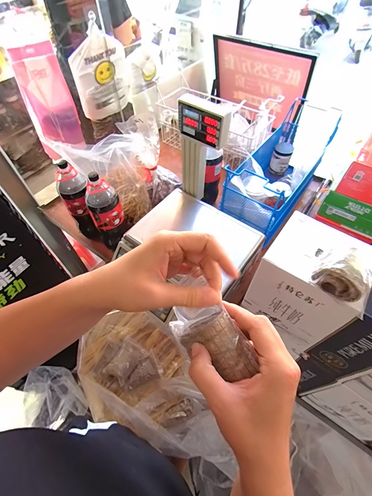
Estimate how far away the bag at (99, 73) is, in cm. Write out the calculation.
Opposite edges: (90, 11), (121, 111)
Actual size: about 41.6 cm
Size in pixels = sqrt((121 - 90)^2 + (111 - 11)^2) = 105 px
Focal length: about 250 px
Depth = focal length * actual size / size in pixels = 250 * 41.6 / 105 = 99.0 cm
